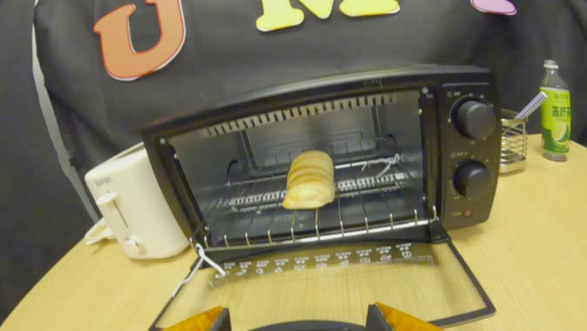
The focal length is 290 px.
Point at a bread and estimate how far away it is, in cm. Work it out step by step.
Pixel: (310, 194)
Edge pixels: (287, 179), (333, 179)
Span in pixels = 333 - 287 = 46 px
True span ≈ 4.4 cm
Distance = focal length * true span / span in pixels = 290 * 4.4 / 46 = 27.7 cm
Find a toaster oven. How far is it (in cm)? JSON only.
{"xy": [294, 265], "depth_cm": 29.3}
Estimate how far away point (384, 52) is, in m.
0.53
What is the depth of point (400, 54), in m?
0.53
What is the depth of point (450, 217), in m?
0.25
